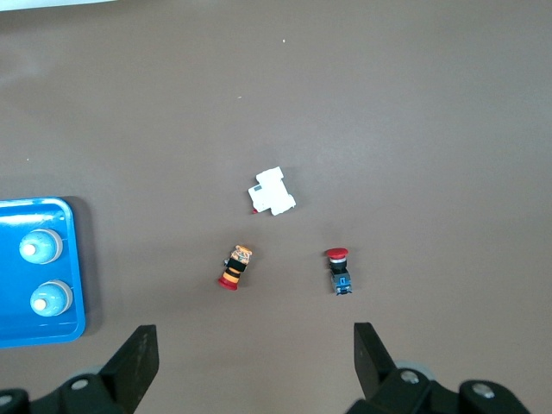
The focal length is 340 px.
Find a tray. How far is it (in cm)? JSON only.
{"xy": [23, 327], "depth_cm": 62.3}
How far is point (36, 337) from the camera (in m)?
0.60
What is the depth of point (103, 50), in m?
0.59
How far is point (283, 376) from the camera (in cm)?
63.6
